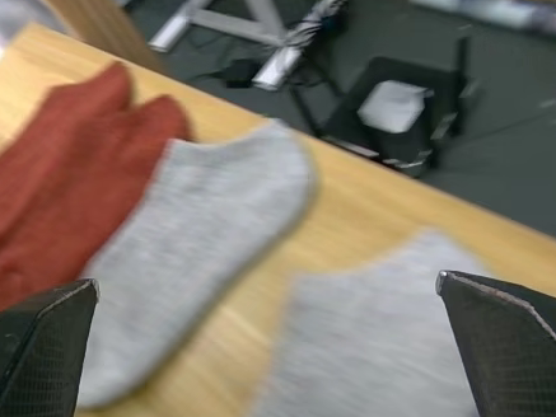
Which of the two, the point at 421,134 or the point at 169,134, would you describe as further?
the point at 421,134

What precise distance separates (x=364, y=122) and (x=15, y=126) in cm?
79.9

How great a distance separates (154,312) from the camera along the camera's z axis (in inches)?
10.44

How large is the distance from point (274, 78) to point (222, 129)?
994 millimetres

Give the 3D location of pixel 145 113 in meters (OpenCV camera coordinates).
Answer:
(-0.093, -0.066, 0.343)

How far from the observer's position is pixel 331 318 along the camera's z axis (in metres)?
0.24

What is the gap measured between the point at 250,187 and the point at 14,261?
162mm

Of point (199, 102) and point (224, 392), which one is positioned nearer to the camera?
point (224, 392)

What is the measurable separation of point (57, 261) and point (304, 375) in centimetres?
17.6

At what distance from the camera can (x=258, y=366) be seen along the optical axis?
0.24 m

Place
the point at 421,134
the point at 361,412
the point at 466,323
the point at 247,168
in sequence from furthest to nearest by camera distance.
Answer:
the point at 421,134
the point at 247,168
the point at 361,412
the point at 466,323

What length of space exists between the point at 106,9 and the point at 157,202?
22.1cm

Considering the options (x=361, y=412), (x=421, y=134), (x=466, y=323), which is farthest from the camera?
(x=421, y=134)

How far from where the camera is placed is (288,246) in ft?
0.89

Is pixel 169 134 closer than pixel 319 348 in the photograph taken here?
No

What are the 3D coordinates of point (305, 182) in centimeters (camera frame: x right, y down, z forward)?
(1.5, -1.4, 27.7)

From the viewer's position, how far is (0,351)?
6.4 centimetres

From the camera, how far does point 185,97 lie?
347 mm

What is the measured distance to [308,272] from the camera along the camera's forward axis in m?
0.26

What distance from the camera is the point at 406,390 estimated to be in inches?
8.16

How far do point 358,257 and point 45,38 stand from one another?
0.40 m

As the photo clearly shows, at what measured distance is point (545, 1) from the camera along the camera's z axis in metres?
1.10

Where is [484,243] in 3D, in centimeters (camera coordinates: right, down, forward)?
(8.9, 1.6, 22.6)
